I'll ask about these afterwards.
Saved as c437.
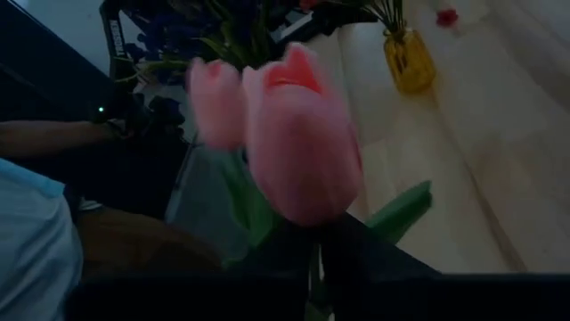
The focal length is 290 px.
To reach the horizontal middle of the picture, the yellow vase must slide left.
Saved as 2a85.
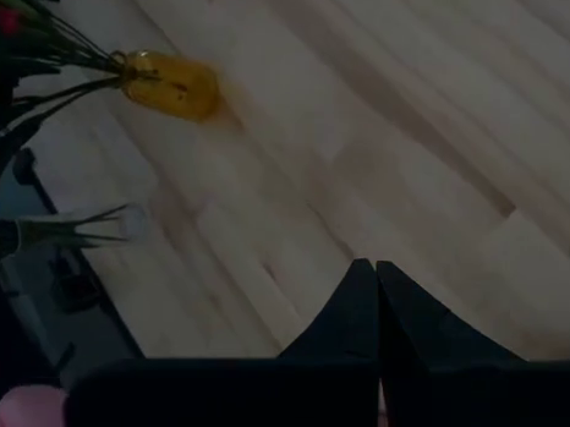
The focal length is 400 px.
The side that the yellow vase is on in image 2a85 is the left.
